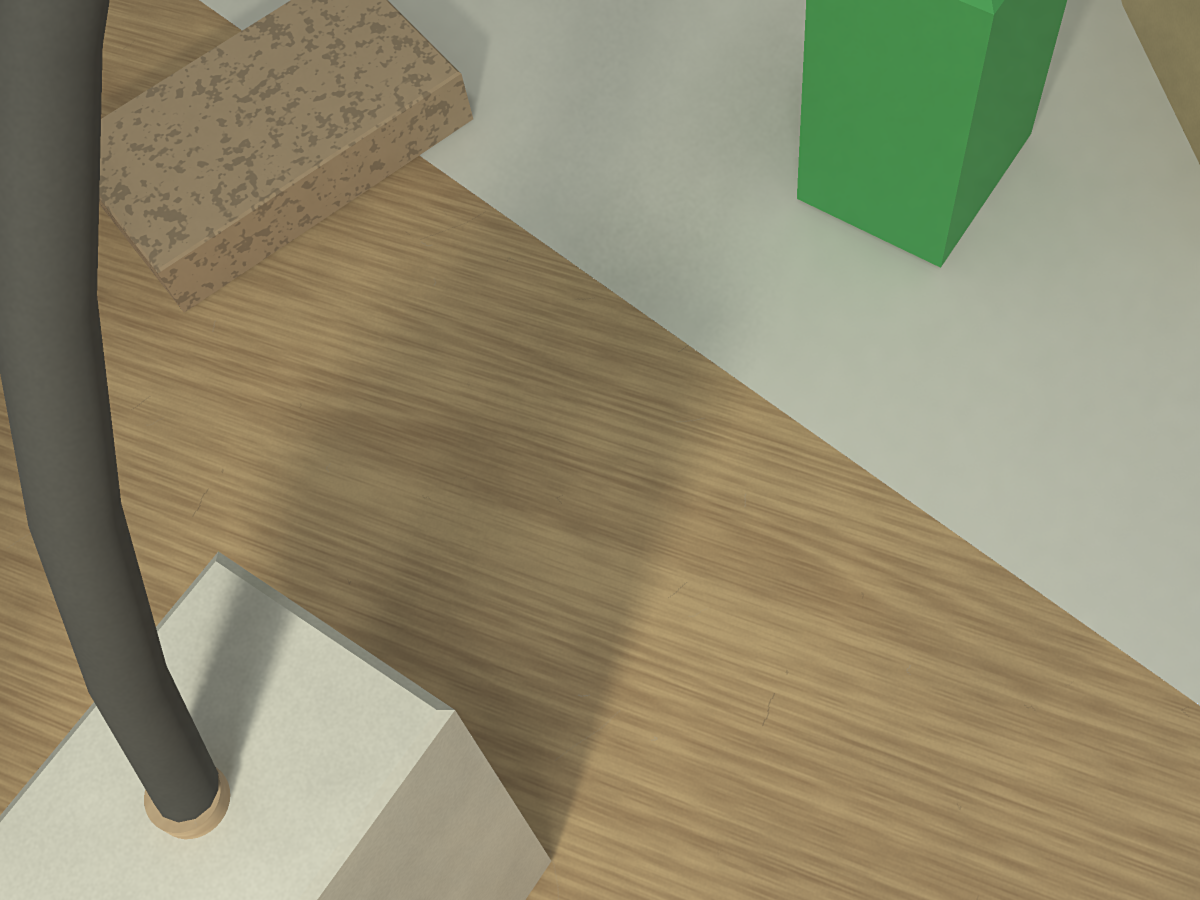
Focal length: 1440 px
Depth of the box located at x=271, y=137 from the viewer (metres)? Tell me briefly.
=> About 0.458 meters from the camera.
Depth of pixel x=27, y=550 from the viewer (metres)? Tell me briefly.
=> About 0.428 meters from the camera.
Depth of pixel x=353, y=98 from the viewer (metres)? Tell me briefly.
=> About 0.462 meters from the camera.
Depth of pixel x=590, y=517 from the viewer (metres)? Tell me briefly.
=> About 0.415 meters from the camera.
Depth of pixel x=950, y=641 from the viewer (metres)? Tell me briefly.
=> About 0.389 meters from the camera.
Depth of pixel x=947, y=128 from the viewer (metres)? Tell me briefly.
=> About 0.386 meters from the camera.
What's the range from the camera to pixel x=418, y=754 (metres)? Tell me briefly.
=> 0.246 meters.
